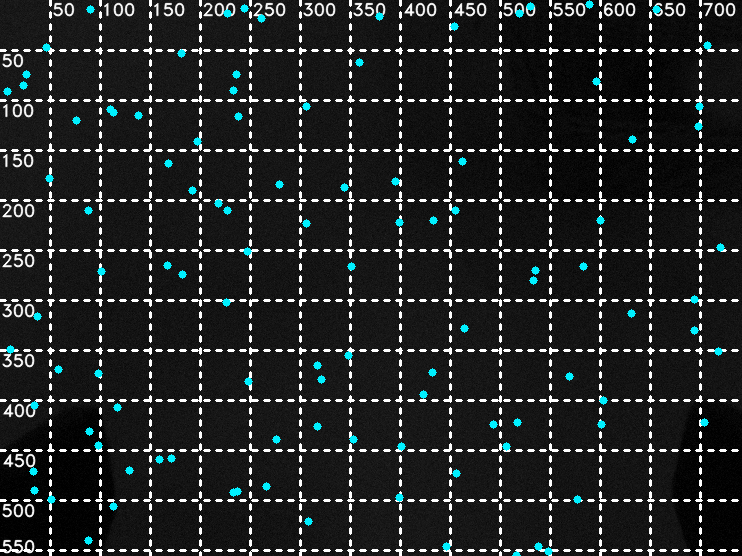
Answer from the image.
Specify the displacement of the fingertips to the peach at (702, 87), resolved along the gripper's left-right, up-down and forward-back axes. The fingertips need to go 241 millimeters right, 33 millimeters up and 350 millimeters forward.
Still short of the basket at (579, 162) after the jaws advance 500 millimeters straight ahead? Nope.
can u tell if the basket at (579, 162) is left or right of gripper Right, judging by the image.
